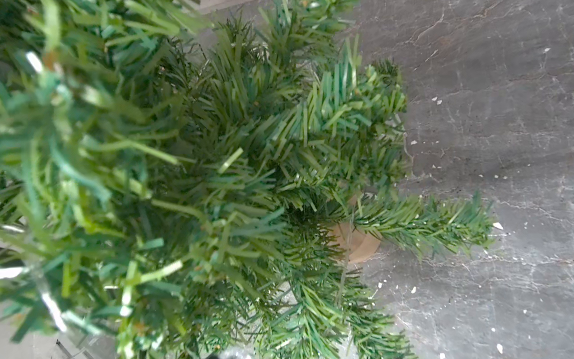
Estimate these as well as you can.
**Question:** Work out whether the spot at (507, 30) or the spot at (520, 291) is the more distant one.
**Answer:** The spot at (507, 30) is further away.

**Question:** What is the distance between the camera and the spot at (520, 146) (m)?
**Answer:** 0.289 m, roughly.

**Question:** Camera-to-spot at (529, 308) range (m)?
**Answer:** Estimated at 0.250 m.

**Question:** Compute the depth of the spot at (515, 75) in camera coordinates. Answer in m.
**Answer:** I'd estimate 0.309 m.

